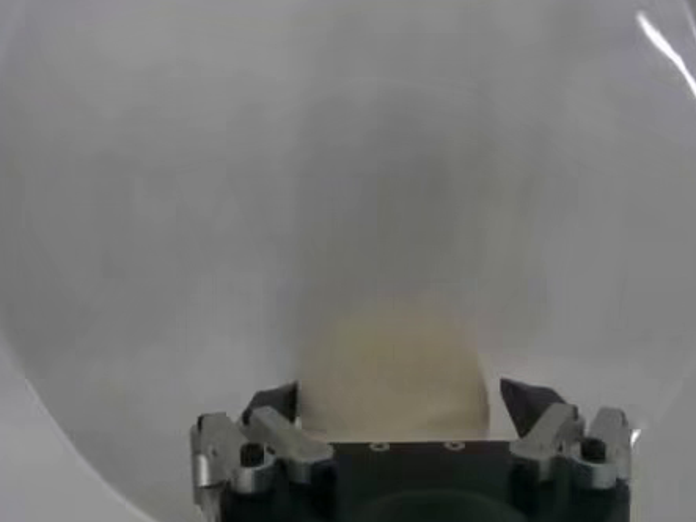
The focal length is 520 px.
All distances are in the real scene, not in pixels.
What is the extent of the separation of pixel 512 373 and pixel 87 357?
0.184 metres

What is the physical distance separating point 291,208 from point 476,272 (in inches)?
3.49

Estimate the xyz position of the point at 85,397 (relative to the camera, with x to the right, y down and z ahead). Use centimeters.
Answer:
(-10.4, 5.4, 21.1)

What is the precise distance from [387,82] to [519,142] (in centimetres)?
6.6

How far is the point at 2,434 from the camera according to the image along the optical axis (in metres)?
0.216

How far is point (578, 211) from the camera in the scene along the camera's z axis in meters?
0.236

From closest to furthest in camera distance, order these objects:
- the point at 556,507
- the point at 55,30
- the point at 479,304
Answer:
the point at 556,507, the point at 55,30, the point at 479,304

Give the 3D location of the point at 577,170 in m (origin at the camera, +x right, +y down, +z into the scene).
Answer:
(0.107, -0.042, 0.235)

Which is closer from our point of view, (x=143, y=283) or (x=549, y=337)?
(x=143, y=283)

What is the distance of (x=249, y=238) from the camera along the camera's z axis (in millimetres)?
219

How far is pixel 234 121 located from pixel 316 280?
0.240 feet

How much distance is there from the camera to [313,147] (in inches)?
8.67

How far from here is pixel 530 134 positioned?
232 mm

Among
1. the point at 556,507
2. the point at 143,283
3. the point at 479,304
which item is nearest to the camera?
the point at 556,507

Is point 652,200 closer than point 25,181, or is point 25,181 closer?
point 25,181

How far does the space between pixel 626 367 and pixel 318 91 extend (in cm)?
19.2

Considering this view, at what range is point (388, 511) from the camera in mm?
129

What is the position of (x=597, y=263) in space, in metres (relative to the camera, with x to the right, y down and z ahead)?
(0.119, 0.001, 0.238)

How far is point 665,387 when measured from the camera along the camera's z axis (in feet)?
0.814

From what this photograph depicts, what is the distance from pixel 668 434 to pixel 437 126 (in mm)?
205

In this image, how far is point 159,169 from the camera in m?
0.210

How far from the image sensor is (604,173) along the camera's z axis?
234mm
